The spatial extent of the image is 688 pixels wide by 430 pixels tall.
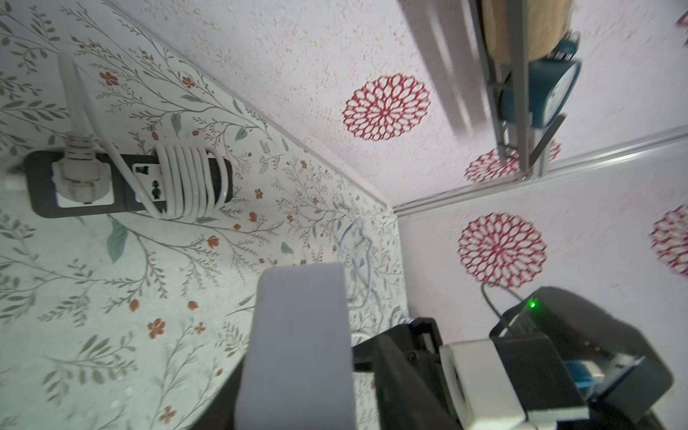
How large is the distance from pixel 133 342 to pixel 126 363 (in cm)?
1.6

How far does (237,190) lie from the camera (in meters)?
0.34

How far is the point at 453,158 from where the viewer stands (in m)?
0.63

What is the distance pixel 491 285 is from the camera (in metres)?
0.70

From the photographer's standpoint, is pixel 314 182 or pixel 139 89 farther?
pixel 314 182

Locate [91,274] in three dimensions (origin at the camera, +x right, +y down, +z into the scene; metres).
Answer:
(-0.207, 0.051, 0.211)

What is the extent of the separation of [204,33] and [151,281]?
1.006 feet

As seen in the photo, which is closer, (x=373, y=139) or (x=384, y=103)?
(x=384, y=103)

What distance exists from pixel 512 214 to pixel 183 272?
0.84 metres

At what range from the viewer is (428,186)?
76.3 centimetres

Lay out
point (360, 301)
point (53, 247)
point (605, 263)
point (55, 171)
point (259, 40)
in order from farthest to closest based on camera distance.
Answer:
point (605, 263) → point (360, 301) → point (259, 40) → point (53, 247) → point (55, 171)

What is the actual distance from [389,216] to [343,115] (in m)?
0.41

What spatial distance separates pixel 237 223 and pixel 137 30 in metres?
0.24

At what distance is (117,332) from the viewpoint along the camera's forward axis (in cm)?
21.6

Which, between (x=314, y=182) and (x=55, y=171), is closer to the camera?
(x=55, y=171)

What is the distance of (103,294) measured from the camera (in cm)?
21.4

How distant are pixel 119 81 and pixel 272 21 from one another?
19.4 cm

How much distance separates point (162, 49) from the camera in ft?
1.00

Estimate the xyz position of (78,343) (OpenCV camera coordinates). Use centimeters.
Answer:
(-20.3, 10.1, 19.7)

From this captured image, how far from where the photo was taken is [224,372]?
280 mm

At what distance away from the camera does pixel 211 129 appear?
33.3cm

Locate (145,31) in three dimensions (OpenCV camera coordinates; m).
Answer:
(-0.223, -0.210, 0.295)

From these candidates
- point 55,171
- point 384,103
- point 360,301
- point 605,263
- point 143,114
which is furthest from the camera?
point 605,263
